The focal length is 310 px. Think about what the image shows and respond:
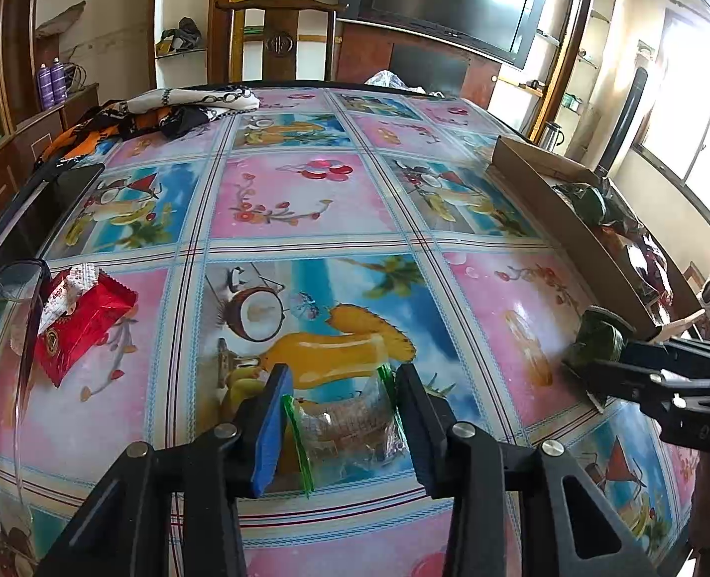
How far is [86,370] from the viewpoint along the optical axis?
4.15 inches

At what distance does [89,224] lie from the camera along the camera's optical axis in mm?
171

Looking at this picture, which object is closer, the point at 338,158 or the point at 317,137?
the point at 338,158

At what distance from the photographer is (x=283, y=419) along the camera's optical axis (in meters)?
0.101

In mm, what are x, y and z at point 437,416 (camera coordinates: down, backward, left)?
(38, -83, -25)

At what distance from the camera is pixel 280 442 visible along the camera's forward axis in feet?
0.298

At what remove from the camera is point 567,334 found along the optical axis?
0.174 metres

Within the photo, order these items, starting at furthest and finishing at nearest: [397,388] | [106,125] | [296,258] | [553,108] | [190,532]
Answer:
[553,108], [106,125], [296,258], [397,388], [190,532]

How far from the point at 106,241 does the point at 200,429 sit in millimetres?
157

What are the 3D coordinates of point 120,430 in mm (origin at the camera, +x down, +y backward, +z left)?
(62, -94, 102)

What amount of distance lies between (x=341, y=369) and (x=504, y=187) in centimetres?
28.9

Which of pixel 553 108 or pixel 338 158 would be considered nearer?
pixel 338 158

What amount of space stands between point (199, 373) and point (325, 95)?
0.494 m

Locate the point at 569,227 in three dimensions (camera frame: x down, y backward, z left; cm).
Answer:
(-5.8, -23.4, -20.4)

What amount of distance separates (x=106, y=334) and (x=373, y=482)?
0.491 feet

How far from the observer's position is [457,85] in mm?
1518

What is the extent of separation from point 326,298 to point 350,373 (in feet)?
0.146

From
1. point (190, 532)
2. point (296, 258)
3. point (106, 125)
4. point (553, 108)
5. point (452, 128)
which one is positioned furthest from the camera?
point (553, 108)

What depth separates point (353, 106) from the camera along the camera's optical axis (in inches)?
16.57

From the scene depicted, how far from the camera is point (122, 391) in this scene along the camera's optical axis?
105mm

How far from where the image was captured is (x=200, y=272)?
0.522ft

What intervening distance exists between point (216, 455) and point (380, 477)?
70mm

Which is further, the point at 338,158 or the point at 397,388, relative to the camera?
the point at 338,158
